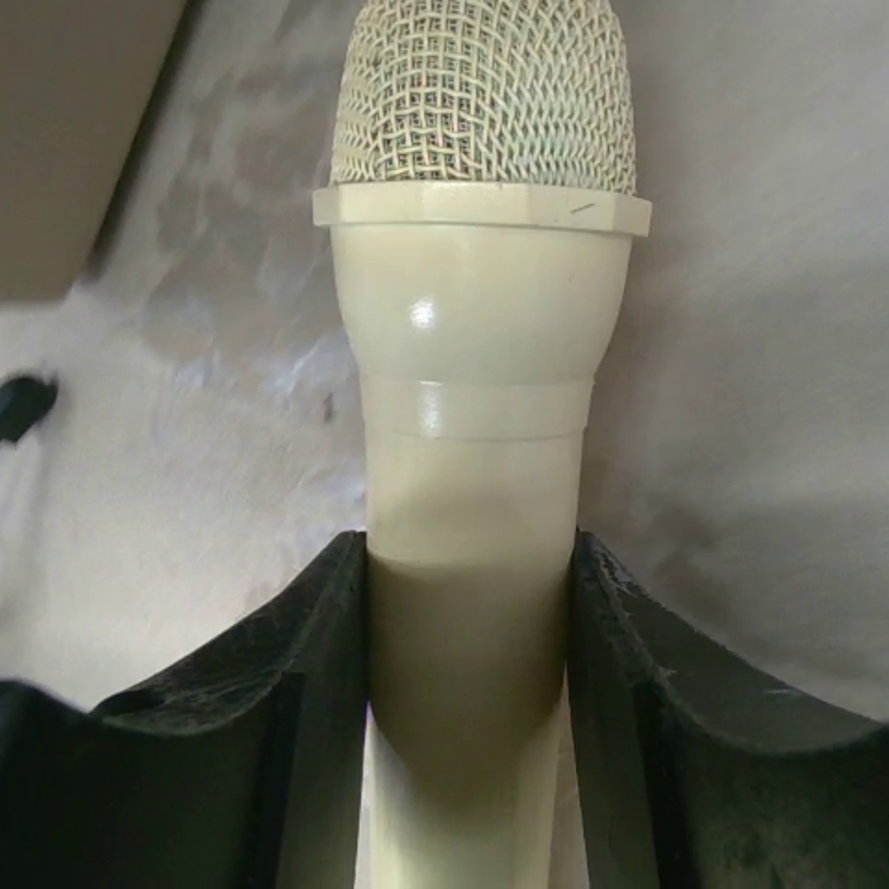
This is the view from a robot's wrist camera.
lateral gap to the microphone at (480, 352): Right by 2 millimeters
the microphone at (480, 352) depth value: 105 millimeters
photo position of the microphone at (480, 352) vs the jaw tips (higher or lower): Higher
